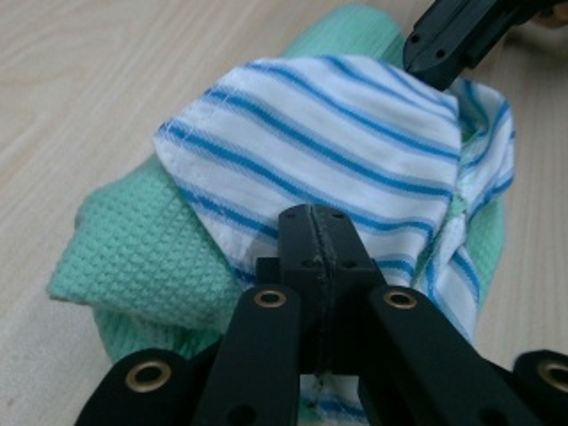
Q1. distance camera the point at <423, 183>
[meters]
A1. 0.10

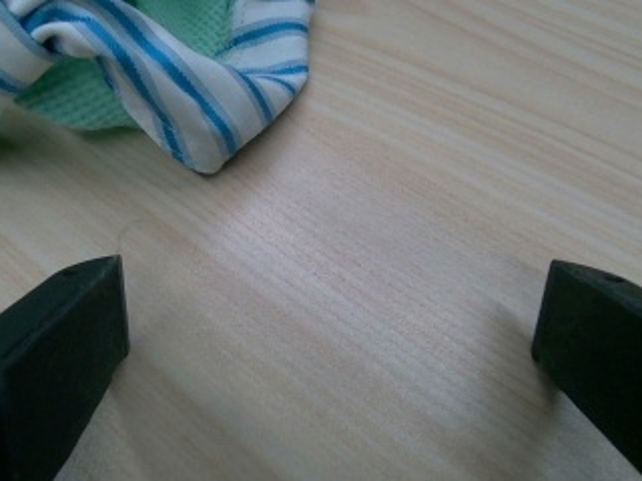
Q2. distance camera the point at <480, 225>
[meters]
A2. 0.12

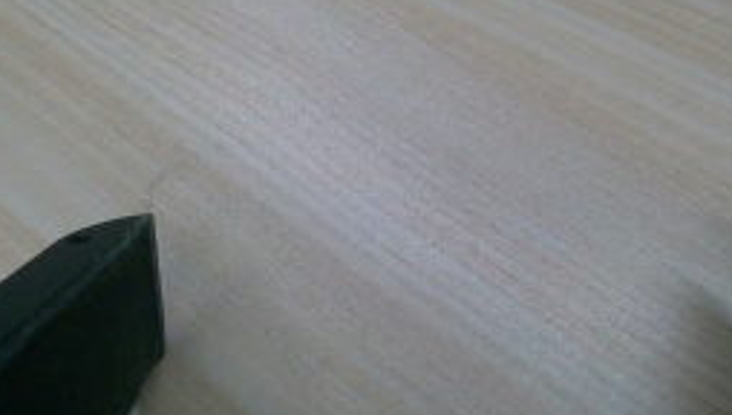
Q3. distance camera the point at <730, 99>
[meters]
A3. 0.12

